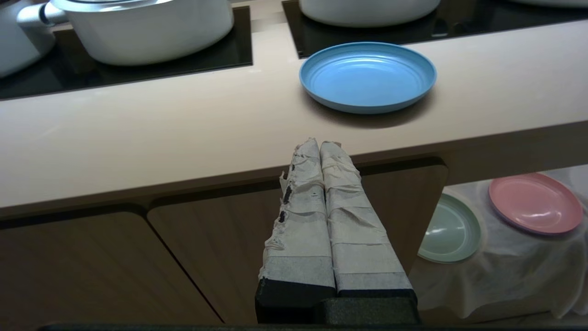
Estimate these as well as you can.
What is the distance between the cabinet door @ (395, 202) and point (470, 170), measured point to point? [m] 0.108 metres.
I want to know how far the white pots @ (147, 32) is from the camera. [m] 0.522 metres.
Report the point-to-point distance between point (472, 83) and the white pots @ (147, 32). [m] 0.542 metres.
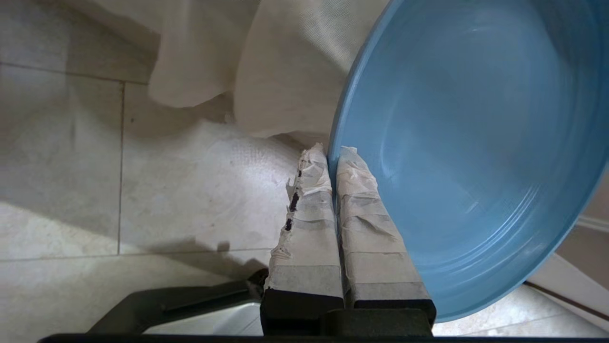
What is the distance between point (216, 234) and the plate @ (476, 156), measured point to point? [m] 0.576 metres.
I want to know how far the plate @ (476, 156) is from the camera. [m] 0.178 metres.
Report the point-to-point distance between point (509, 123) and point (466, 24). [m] 0.067 metres.
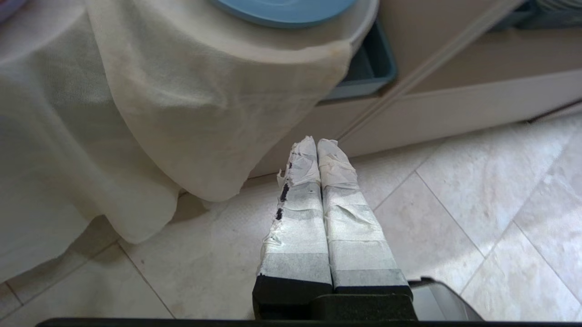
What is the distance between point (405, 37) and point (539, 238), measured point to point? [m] 0.972 metres.
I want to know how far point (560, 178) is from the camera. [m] 1.029 metres.
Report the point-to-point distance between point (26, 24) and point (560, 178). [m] 1.407 metres.
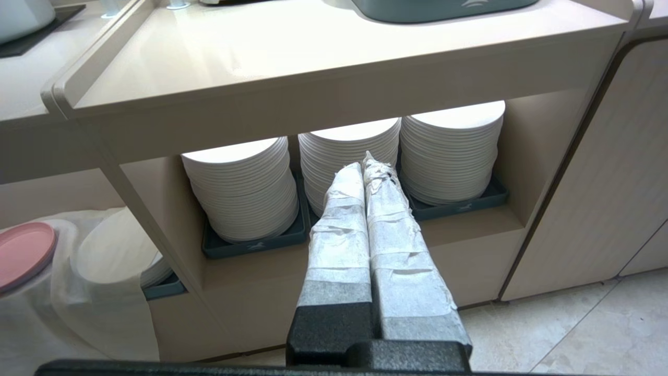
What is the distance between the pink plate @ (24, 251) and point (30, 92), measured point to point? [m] 0.525 metres.
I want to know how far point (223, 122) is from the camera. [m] 0.504 metres.
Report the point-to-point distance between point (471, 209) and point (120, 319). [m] 0.908 metres.
